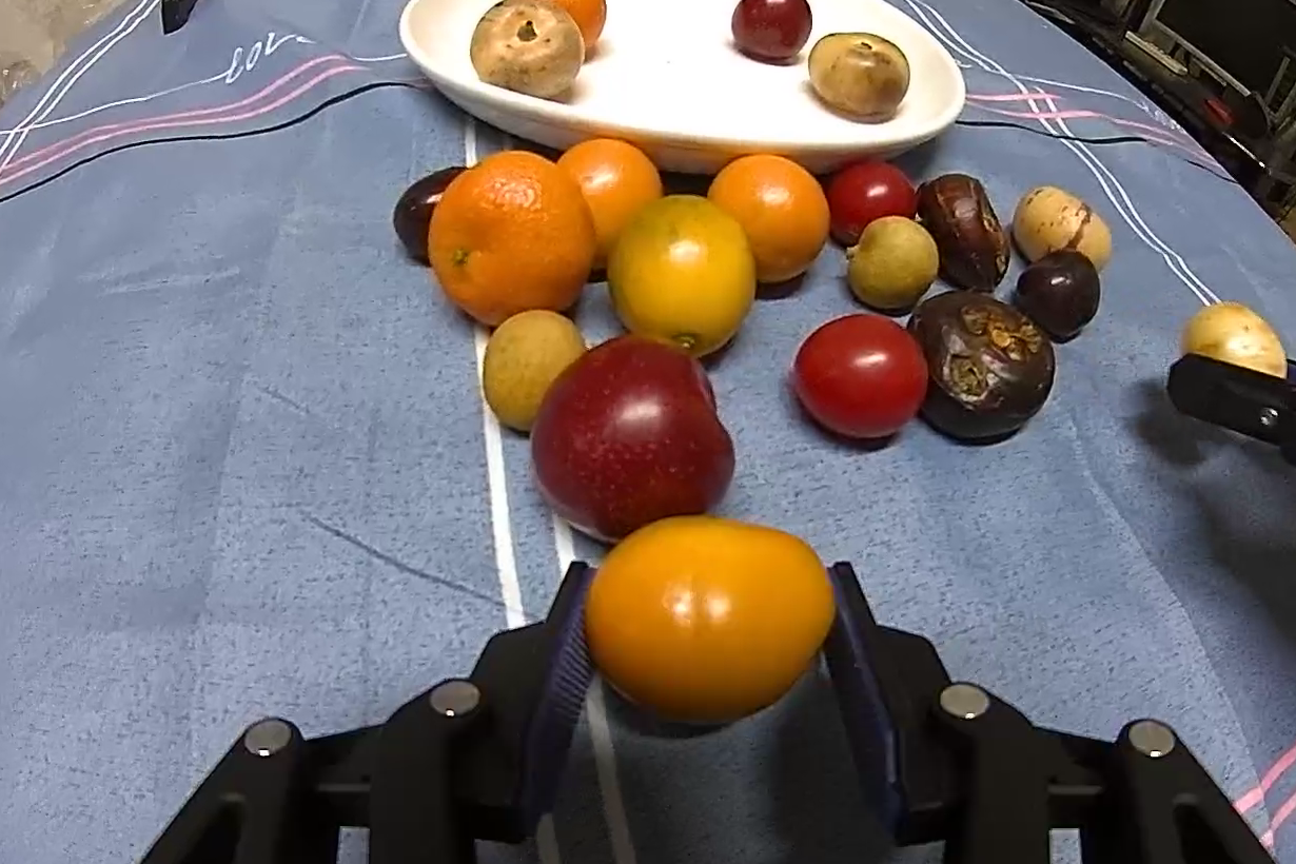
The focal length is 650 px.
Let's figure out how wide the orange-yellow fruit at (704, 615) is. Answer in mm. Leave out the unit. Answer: 38
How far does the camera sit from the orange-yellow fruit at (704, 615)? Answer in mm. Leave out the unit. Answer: 92
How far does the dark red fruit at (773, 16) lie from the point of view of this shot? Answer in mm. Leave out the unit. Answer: 260
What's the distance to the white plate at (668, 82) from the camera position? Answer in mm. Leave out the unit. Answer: 254
